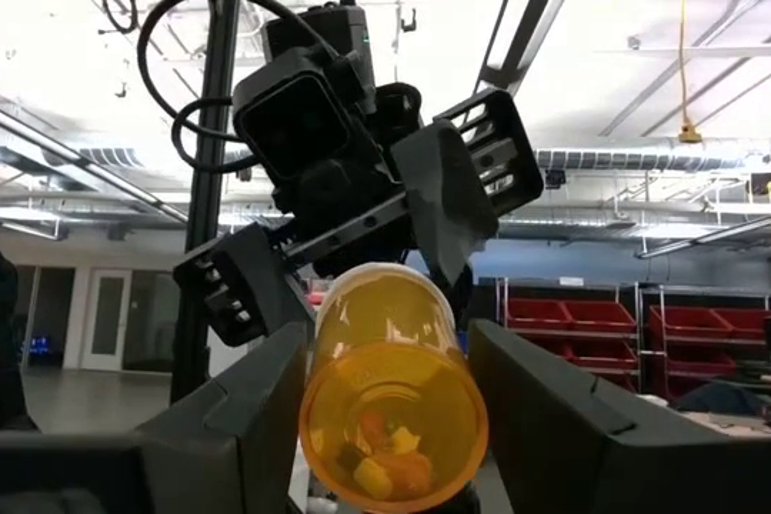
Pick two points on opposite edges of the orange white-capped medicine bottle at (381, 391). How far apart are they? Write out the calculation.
True size ≈ 3.4 cm
Opposite edges: (300, 420), (464, 362)
Size in pixels = √((464 - 300)² + (420 - 362)²) = 174 px
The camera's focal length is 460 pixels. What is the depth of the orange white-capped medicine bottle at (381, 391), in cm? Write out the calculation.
Depth = focal length · true size / size in pixels = 460 · 3.4 / 174 = 9.0 cm
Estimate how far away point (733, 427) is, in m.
2.233
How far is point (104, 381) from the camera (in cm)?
498.9
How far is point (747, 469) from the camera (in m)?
0.040
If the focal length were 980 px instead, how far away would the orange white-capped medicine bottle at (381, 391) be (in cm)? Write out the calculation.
Depth = focal length · true size / size in pixels = 980 · 3.4 / 174 = 19.1 cm
